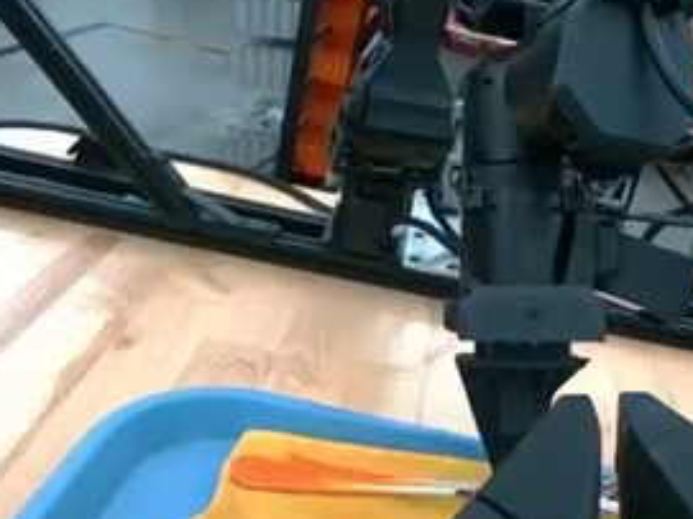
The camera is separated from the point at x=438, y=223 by 67.9 centimetres.
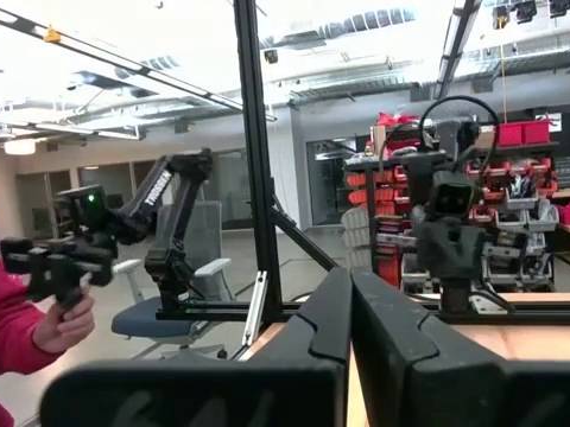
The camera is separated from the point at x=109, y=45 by 384.9 centimetres.
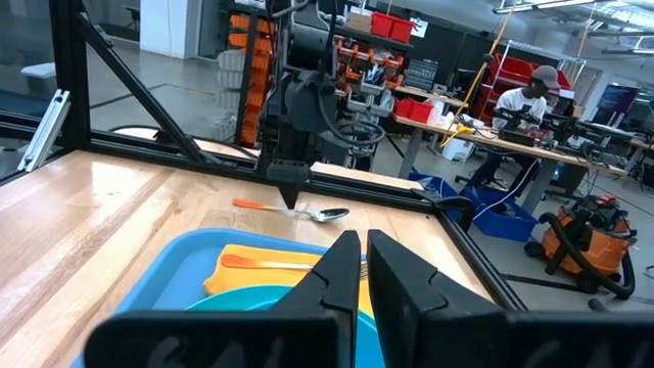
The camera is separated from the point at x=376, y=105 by 229.4 centimetres.
